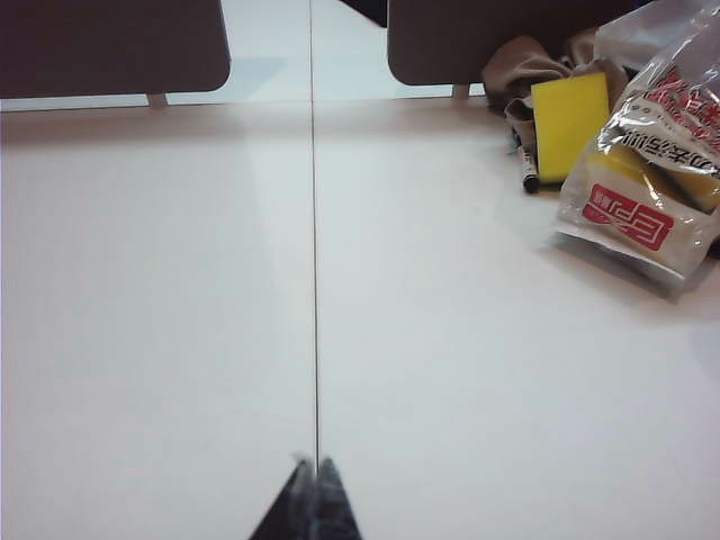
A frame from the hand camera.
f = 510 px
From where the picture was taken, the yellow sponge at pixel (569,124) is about 19.8 in away.
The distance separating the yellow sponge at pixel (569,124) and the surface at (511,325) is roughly 9.6 in.
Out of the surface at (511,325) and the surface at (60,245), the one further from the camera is the surface at (60,245).
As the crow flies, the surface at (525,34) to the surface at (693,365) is 18.0 in.
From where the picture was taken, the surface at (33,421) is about 12.2 in away.
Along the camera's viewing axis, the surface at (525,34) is 24.9 in out.
